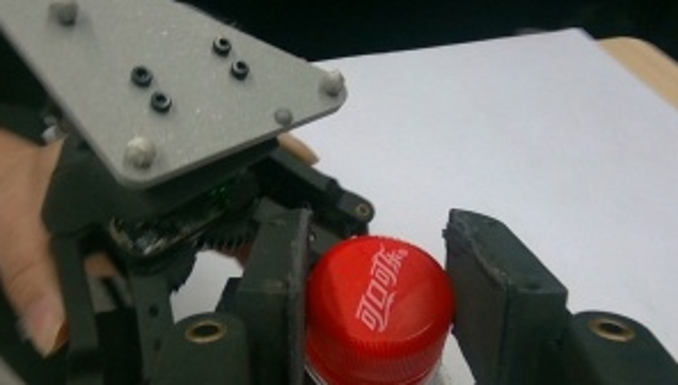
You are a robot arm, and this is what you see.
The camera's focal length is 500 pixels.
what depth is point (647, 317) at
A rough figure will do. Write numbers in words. thirty-two centimetres
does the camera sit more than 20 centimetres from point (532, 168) yes
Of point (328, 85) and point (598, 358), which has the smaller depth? point (598, 358)
